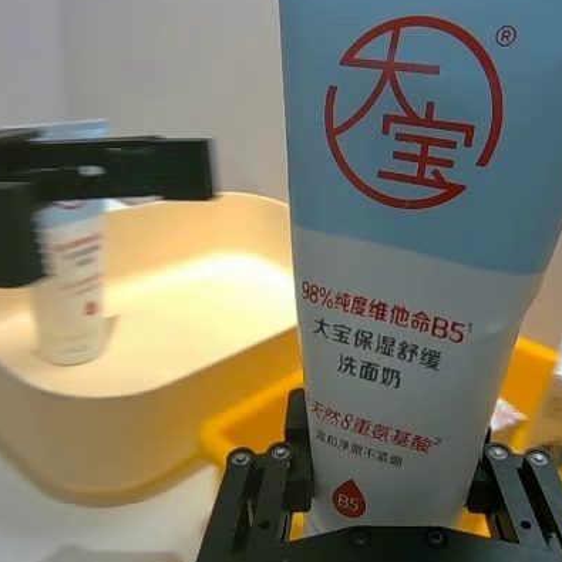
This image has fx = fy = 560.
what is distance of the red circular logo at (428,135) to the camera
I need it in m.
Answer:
0.110 metres from the camera.
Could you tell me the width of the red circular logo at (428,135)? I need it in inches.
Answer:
That'd be about 1.4 inches.
